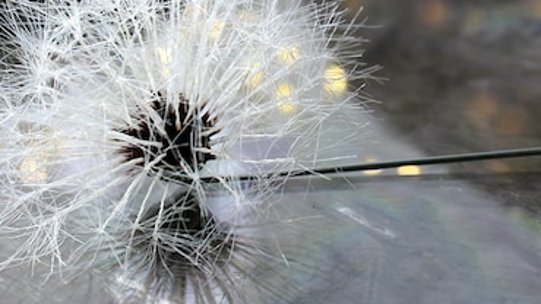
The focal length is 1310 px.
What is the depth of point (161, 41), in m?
0.148
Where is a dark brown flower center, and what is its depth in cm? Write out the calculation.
Position in the image: (170, 136)
Endpoints: (123, 142), (215, 132)
Apparent size = √((215 − 123)² + (142 − 132)²) = 93 px
Physical size ≈ 1.0 cm
Depth = focal length × physical size / apparent size = 1310 × 1.0 / 93 = 14.1 cm
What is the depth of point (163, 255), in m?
0.140
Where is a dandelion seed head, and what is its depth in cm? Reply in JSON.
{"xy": [148, 98], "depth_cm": 14.4}
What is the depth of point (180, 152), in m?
0.146
